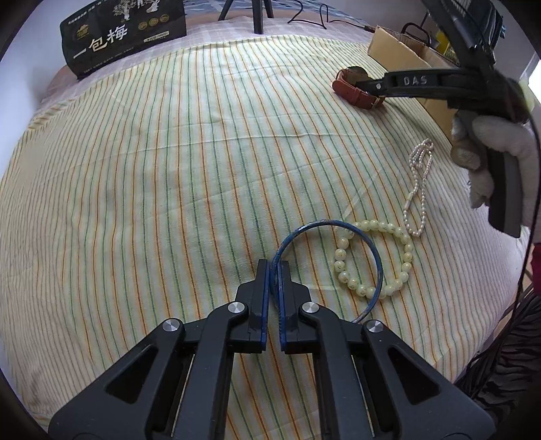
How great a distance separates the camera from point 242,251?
119mm

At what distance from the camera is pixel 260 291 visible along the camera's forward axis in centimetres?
8.7

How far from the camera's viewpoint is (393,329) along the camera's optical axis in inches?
4.20

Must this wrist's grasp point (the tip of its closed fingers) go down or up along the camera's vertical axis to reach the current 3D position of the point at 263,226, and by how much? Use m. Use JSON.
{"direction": "up", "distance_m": 0.027}

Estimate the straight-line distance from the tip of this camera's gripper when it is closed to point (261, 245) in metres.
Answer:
0.019

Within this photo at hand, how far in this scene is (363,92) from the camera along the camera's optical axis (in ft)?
0.548

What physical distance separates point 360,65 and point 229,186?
0.274 metres

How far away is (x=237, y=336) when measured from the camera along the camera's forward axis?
0.064 meters

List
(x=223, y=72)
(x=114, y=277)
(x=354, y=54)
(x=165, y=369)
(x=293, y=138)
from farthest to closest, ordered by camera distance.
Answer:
(x=354, y=54) > (x=223, y=72) > (x=293, y=138) > (x=114, y=277) > (x=165, y=369)

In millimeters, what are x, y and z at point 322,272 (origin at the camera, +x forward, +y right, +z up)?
(120, 31, -35)

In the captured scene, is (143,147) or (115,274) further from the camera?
(143,147)

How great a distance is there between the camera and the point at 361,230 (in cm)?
13.0

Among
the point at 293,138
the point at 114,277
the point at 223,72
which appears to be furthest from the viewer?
the point at 223,72

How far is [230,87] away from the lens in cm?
17.5

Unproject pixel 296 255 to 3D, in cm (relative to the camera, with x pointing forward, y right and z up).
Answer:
(12.2, 1.5, -2.5)

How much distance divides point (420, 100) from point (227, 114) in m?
0.272

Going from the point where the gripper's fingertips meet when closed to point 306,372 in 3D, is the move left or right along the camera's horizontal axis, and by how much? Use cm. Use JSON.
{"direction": "right", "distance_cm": 2.1}

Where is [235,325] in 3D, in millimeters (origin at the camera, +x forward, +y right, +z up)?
(69, -13, -41)

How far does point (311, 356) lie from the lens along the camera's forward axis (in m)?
0.099

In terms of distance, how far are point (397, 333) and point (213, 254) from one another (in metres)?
0.133

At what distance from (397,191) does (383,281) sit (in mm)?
74

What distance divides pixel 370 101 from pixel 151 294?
247 mm

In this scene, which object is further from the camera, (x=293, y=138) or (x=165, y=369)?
(x=293, y=138)

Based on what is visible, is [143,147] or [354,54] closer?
[143,147]

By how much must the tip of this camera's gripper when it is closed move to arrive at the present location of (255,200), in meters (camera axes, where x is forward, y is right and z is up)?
(0.001, -0.010, 0.043)

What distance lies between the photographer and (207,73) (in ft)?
0.603

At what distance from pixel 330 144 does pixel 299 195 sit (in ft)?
0.183
